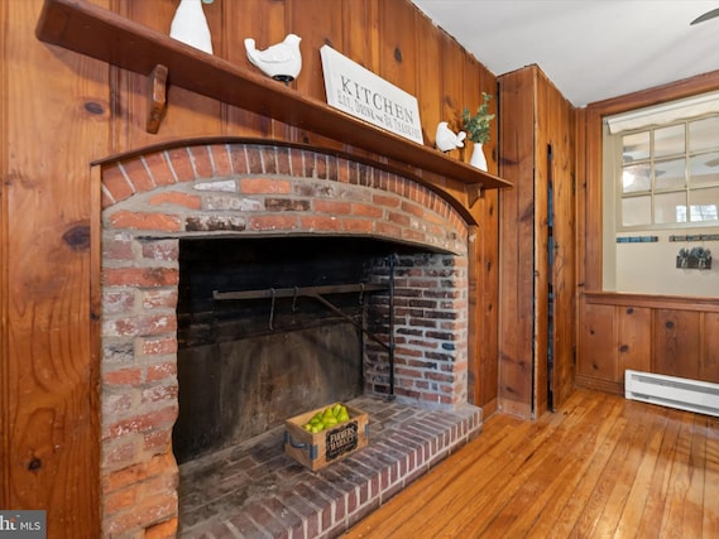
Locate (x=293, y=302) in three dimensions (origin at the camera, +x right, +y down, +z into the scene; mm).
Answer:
(-347, 175, 2013)

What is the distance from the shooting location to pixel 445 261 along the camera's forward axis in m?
2.35

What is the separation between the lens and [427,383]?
7.94ft

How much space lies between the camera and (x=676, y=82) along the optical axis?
2874 millimetres

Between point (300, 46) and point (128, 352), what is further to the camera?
point (300, 46)

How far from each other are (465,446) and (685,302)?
6.81 ft

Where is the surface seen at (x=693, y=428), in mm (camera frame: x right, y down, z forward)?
(2163, 1034, 2448)

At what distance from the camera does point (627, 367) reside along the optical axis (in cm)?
308

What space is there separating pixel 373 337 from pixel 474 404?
31.3 inches

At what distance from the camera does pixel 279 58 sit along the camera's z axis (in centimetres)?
120

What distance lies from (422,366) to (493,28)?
6.75 ft

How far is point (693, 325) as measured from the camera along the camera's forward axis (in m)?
2.82

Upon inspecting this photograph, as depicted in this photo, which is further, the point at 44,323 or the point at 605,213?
the point at 605,213

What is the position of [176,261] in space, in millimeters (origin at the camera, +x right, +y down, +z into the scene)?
(-546, -22, 1138)

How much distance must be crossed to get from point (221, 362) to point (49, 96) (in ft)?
4.05

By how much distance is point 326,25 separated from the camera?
1.51 meters

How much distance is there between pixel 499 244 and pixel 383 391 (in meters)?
1.33

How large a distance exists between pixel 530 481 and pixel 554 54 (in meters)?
2.55

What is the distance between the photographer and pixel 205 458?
1.74m

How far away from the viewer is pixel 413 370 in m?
2.47

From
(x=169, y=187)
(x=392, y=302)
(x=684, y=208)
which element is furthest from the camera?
(x=684, y=208)

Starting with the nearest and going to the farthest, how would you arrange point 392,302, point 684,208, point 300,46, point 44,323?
1. point 44,323
2. point 300,46
3. point 392,302
4. point 684,208

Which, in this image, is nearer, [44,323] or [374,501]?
[44,323]
